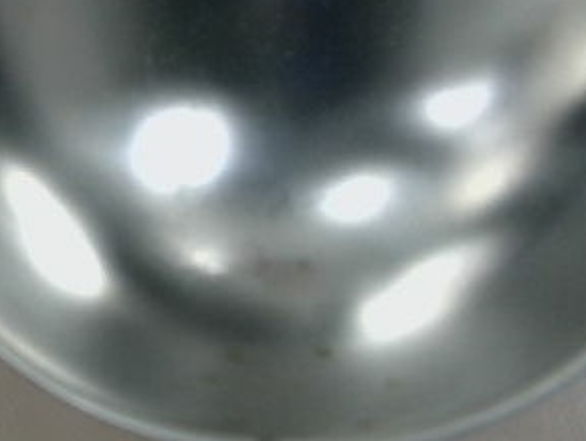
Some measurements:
What depth does the camera see point [53, 71] at? In inches, please. Digits only.
4.0
Find the depth of point [287, 266]. In inches, please. Digits only.
4.0
Point [287, 266] from point [75, 21], distance? In inches, please. Digits only.
1.4
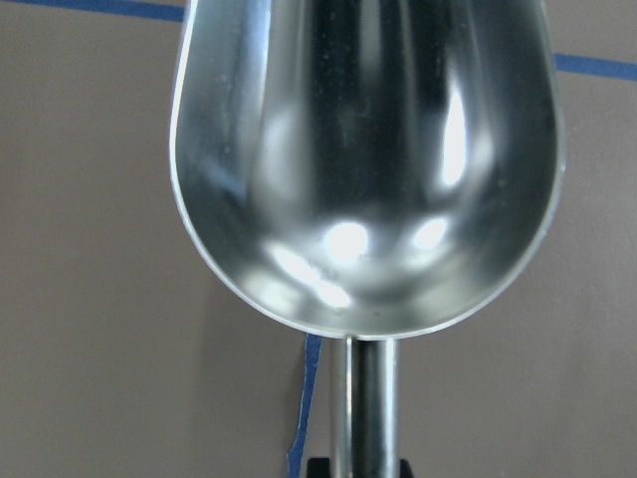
What depth does the camera see point [92, 329] at? In inches, please. Digits only.
11.3
Find the depth of point [280, 201]. In inches, please. Digits only.
6.0
Point [298, 130] from point [92, 329], distance? In inches, please. Digits only.
8.3
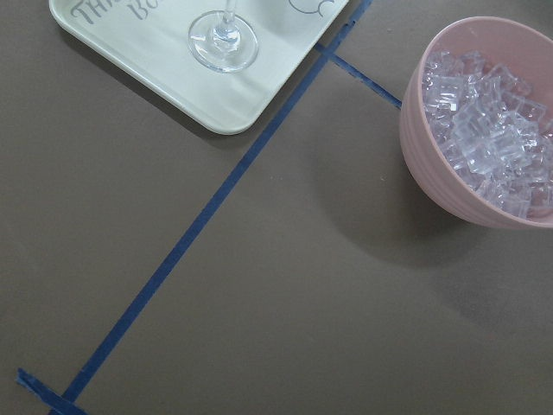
What depth does the camera see point [360, 310] at? In inches, please. Digits only.
14.1
Find the depth of point [159, 35]. In inches, please. Digits only.
15.3
Point [356, 376] from point [140, 335], distance? In inches, please. Digits only.
7.2
